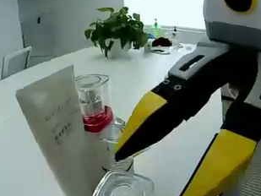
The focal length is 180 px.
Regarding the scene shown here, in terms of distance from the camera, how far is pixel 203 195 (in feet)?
0.216

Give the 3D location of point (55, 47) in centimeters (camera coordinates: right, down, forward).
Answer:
(-133.9, -96.0, 297.7)

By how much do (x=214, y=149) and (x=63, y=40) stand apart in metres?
3.203

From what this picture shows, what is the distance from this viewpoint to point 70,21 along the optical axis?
2.685m

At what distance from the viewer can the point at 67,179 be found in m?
0.140

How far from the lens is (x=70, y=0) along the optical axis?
2539 millimetres

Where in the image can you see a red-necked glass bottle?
(93, 104)

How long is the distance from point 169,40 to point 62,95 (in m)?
1.560

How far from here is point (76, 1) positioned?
2520mm

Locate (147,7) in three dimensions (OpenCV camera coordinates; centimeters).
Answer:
(24.5, -129.7, 229.8)

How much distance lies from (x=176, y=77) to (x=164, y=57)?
991 mm

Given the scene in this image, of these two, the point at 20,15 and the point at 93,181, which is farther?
the point at 20,15

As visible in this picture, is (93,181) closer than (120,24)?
Yes

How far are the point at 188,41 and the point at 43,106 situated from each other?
96.31 inches

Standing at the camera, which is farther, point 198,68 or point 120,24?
point 120,24

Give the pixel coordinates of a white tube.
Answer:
[57, 133]

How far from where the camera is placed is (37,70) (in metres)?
0.976

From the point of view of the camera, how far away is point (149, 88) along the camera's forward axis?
59.7 cm

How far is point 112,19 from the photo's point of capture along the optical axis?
976mm
